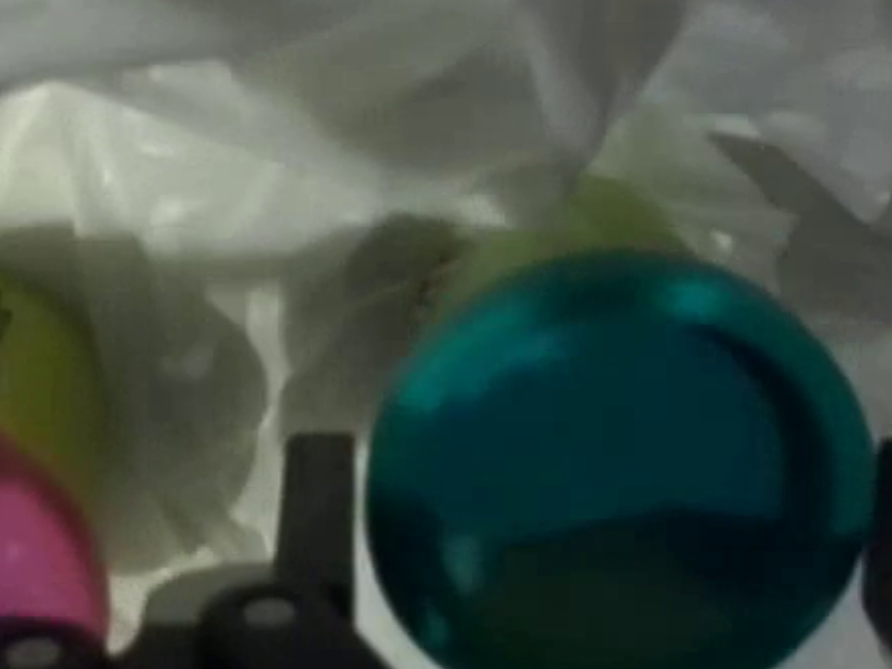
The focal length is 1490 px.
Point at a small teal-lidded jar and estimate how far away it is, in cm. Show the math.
Position in the image: (617, 442)
Opposite edges: (420, 340), (808, 633)
Size in the image = √((808 − 420)² + (633 − 340)²) = 486 px
Actual size ≈ 5.2 cm
Distance from the camera = focal length × actual size / size in the image = 1490 × 5.2 / 486 = 15.9 cm
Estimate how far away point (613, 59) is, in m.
0.137
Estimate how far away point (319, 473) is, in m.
0.150
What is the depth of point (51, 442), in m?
0.162
